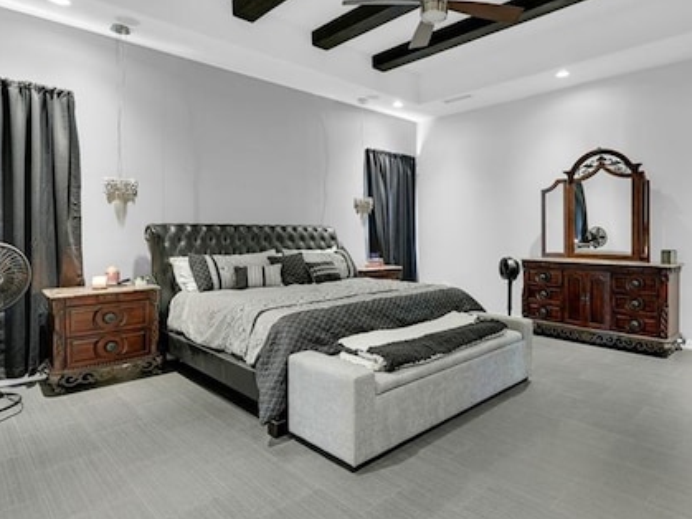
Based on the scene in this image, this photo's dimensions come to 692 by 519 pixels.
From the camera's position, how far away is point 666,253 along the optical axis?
4095 millimetres

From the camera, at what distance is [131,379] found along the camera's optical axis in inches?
163

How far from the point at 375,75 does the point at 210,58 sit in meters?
1.87

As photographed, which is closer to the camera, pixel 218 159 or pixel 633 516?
pixel 633 516

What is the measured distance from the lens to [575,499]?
201 centimetres

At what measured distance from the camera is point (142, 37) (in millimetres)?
4343

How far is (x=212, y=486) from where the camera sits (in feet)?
7.86

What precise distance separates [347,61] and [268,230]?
214 centimetres

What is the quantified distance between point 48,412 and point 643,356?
4869mm

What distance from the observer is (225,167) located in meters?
5.10

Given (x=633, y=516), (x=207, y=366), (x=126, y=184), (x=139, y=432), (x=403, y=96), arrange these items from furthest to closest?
1. (x=403, y=96)
2. (x=126, y=184)
3. (x=207, y=366)
4. (x=139, y=432)
5. (x=633, y=516)

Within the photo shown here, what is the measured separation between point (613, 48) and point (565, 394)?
3255 millimetres

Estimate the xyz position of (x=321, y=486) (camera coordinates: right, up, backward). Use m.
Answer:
(-0.09, -1.09, -2.32)

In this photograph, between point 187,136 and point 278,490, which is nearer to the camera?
point 278,490

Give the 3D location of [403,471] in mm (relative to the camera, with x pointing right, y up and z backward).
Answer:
(317, -1082, -2384)

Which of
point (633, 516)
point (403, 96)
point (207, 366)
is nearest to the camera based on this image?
point (633, 516)

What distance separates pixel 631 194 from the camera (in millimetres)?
4391

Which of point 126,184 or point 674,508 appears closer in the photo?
point 674,508

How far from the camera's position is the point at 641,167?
4395 mm

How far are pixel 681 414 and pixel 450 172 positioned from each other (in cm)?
448

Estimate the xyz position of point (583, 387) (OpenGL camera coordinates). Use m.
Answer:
(1.86, -0.99, -3.33)

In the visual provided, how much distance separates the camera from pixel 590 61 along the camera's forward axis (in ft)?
13.6

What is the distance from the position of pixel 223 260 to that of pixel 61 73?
205 centimetres
